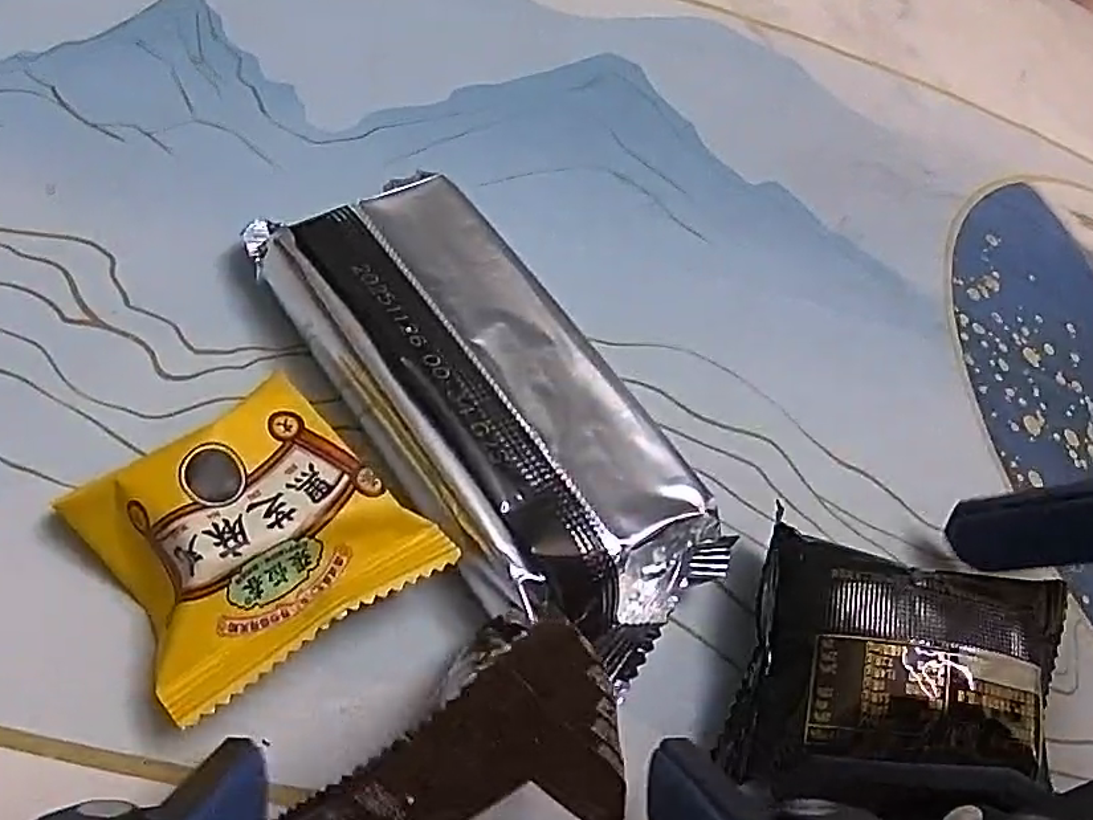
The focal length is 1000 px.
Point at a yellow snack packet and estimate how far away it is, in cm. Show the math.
Location: (244, 533)
Edges: (191, 434), (314, 635)
Apparent span = sqrt((314 - 191)^2 + (635 - 434)^2) = 236 px
Actual span ≈ 4.1 cm
Depth = focal length * actual span / apparent span = 1000 * 4.1 / 236 = 17.4 cm
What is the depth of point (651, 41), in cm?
30.0
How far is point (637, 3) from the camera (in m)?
0.311
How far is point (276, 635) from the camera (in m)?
0.164
